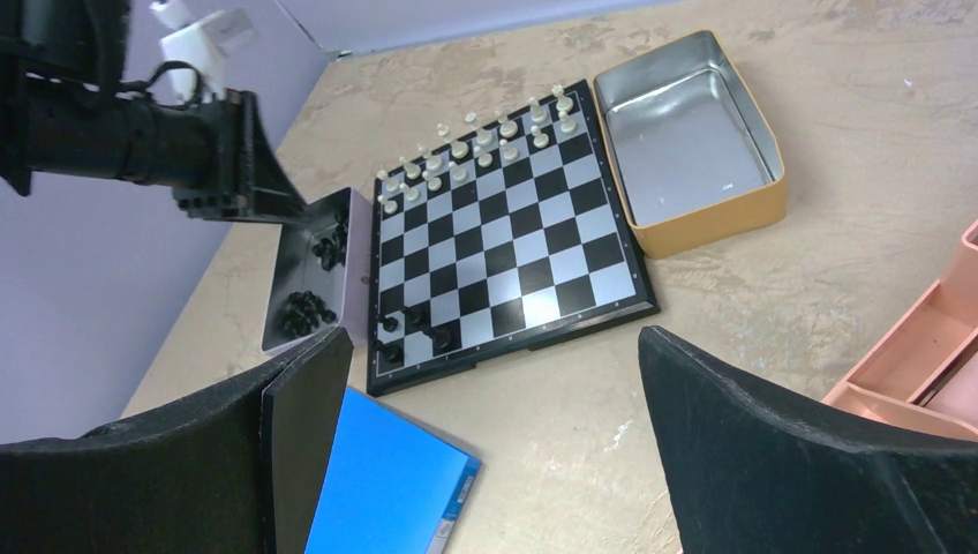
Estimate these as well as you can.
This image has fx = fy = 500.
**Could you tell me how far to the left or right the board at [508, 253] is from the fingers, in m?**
0.011 m right

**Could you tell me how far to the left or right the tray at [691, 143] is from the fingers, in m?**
0.176 m right

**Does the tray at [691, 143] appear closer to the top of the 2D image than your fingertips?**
yes

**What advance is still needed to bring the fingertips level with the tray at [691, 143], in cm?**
30.0 cm

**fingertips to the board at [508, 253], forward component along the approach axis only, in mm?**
238 mm

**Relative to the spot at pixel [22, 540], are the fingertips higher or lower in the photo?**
higher

